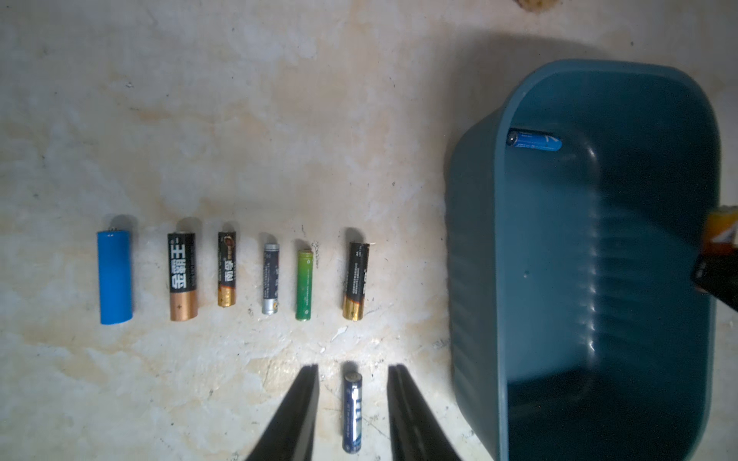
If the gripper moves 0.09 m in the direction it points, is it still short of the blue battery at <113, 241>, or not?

no

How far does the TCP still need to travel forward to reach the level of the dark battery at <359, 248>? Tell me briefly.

0.083 m along the approach axis.

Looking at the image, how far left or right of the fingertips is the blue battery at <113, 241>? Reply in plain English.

Roughly 0.135 m to the left for the blue battery at <113, 241>.

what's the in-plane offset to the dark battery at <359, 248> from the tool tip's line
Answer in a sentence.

Move 0.000 m to the left and 0.002 m up to align with the dark battery at <359, 248>.

